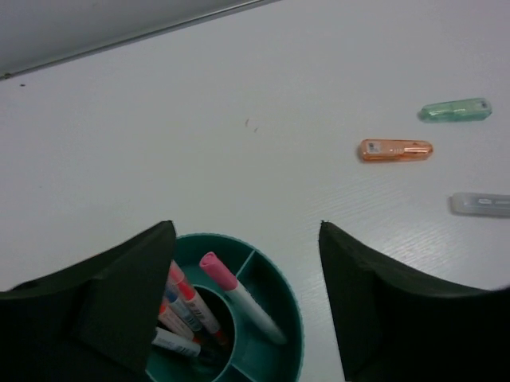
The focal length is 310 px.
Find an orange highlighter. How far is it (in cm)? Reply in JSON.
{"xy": [395, 150], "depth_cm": 36.6}
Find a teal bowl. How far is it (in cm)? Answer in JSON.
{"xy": [296, 318], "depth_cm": 22.0}
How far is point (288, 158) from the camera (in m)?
0.380
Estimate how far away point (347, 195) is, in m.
0.356
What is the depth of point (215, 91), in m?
0.433
